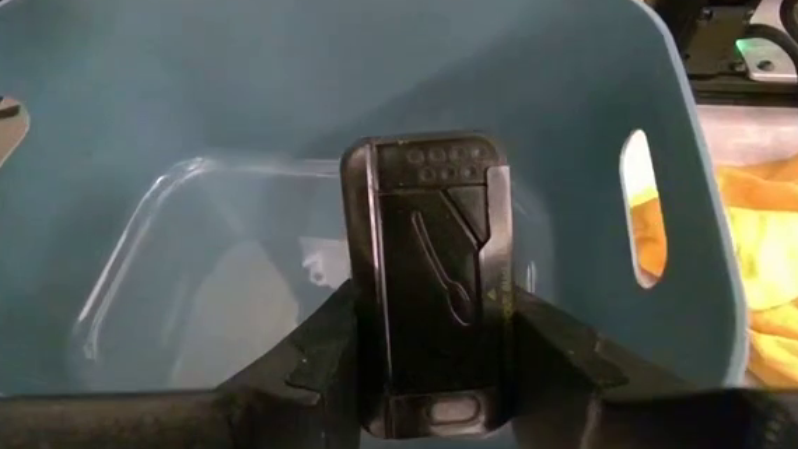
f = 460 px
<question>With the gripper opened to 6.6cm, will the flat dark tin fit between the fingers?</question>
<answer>Yes</answer>
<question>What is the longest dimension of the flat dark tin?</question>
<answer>About 5.5cm, I think.</answer>
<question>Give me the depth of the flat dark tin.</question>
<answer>It's about 8.2cm away.</answer>
